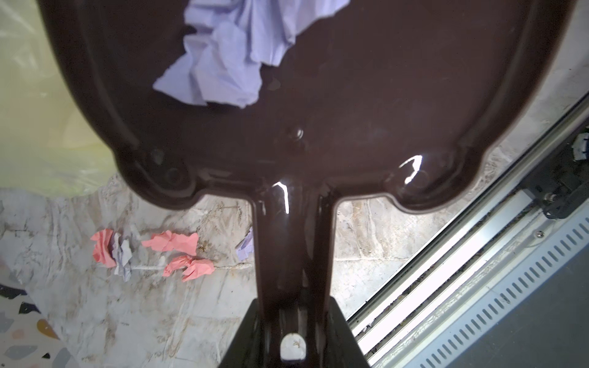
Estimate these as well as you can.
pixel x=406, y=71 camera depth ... 0.07 m.
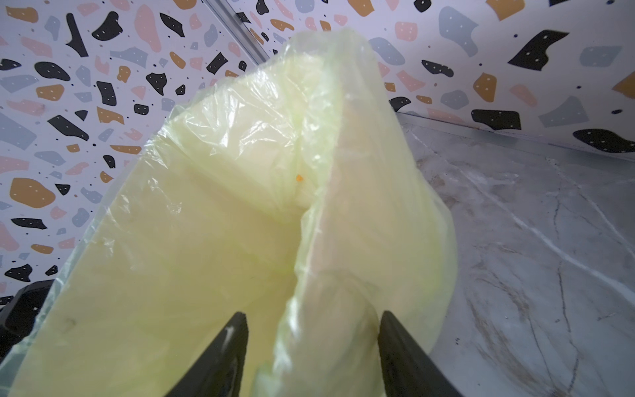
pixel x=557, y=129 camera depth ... 0.26 m.
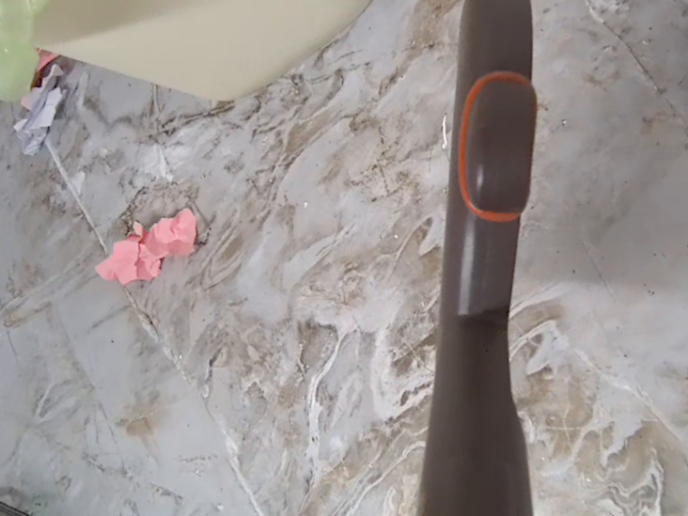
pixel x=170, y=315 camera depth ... 0.52 m.
